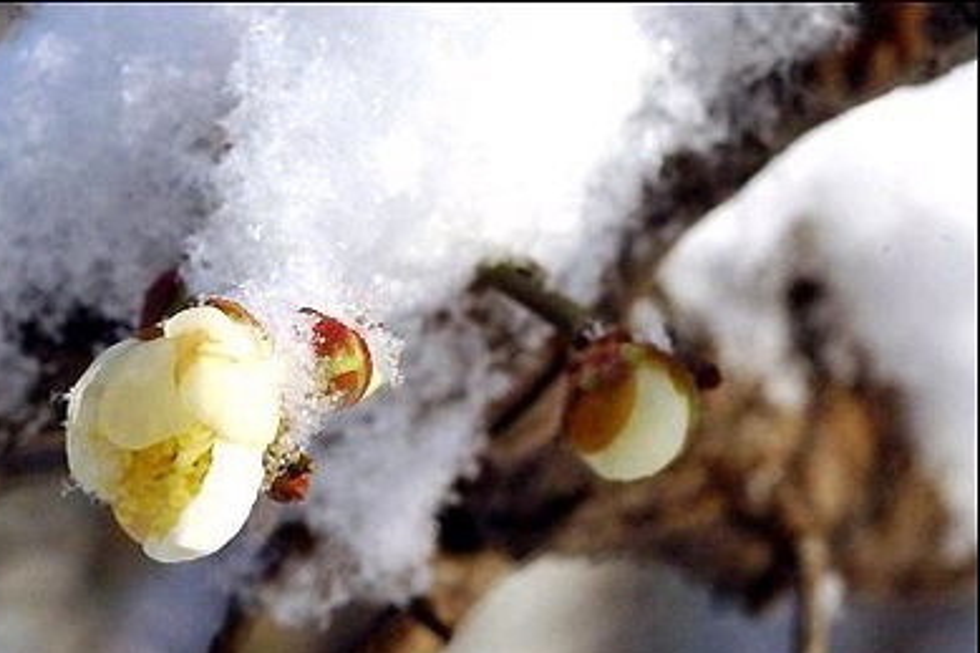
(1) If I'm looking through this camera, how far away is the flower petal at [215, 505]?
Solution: It's roughly 18.5 centimetres from the lens.
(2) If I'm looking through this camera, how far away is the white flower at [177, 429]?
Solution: It's roughly 18.5 centimetres from the lens.
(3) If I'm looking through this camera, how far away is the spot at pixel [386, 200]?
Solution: It's roughly 24.6 centimetres from the lens.
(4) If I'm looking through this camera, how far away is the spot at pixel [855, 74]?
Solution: It's roughly 26.0 centimetres from the lens.
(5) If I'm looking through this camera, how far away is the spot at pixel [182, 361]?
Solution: It's roughly 18.3 centimetres from the lens.
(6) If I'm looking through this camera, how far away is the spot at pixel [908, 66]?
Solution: It's roughly 26.0 centimetres from the lens.
